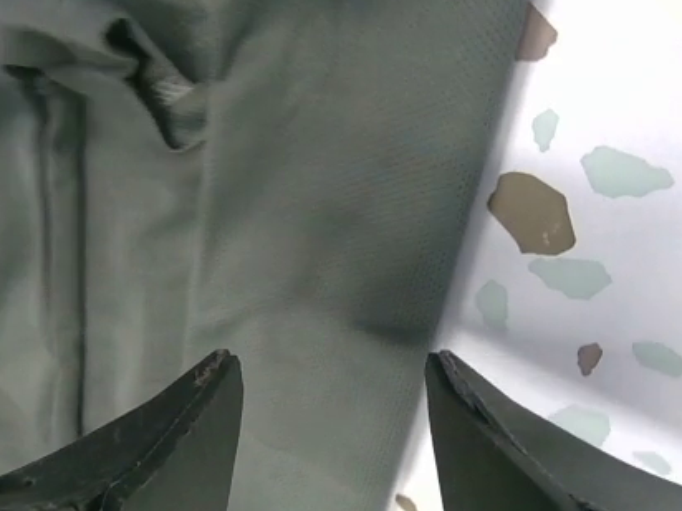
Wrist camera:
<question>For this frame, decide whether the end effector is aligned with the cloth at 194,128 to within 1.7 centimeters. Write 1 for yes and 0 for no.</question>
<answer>0</answer>
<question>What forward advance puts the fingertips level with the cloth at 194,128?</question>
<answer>around 6.5 centimeters</answer>
